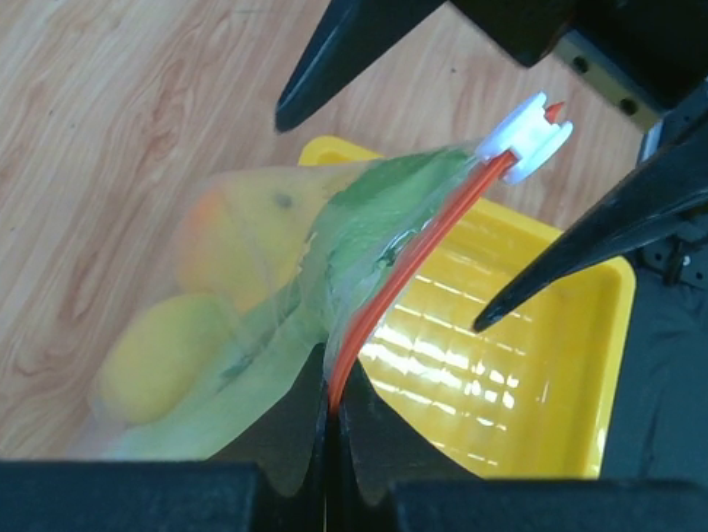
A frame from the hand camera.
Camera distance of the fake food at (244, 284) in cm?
35.9 cm
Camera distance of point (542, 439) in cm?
41.2 cm
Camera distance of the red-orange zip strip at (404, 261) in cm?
11.3 cm
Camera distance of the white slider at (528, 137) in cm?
10.0 cm
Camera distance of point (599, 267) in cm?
40.4 cm
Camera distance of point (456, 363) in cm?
41.7 cm
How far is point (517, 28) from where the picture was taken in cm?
18.4 cm
